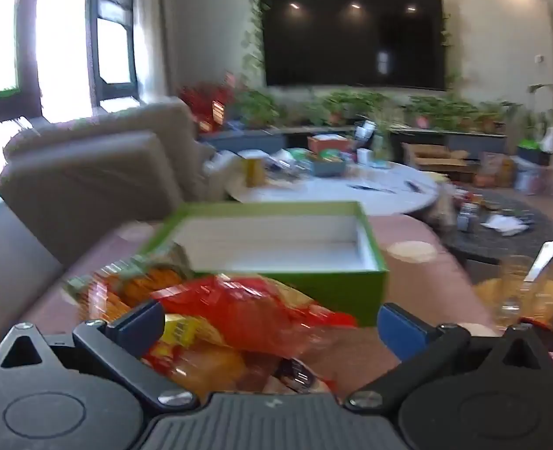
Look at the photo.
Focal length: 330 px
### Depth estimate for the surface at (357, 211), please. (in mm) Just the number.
473

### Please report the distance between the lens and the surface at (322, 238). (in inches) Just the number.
19.7

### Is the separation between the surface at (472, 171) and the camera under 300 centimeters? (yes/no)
yes

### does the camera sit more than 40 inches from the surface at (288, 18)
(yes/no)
yes

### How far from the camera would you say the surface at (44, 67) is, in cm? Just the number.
122.2

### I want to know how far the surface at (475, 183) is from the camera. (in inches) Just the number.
88.7

